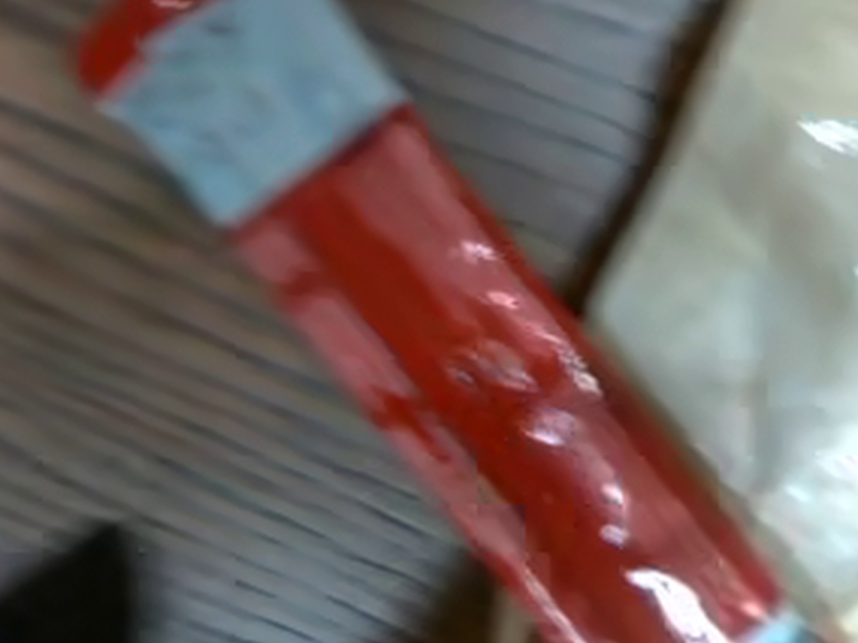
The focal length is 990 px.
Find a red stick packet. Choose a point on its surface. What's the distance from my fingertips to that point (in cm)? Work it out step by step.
Where the fingertips would meet: pixel (520, 576), depth: about 9.5 cm
Red stick packet: pixel (228, 61), depth: about 12.2 cm
Ahead = object depth - fingertip depth = 12.2 - 9.5 = 2.7 cm
Right of the fingertips: about -3.7 cm
Down from the fingertips: about -5.4 cm
Straight-line distance = sqrt(ahead^2 + right^2 + down^2) = sqrt(2.7^2 + (-3.7)^2 + (-5.4)^2) = 7.1 cm
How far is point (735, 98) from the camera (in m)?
0.132
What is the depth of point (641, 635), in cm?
12.8
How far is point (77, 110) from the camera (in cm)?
13.0
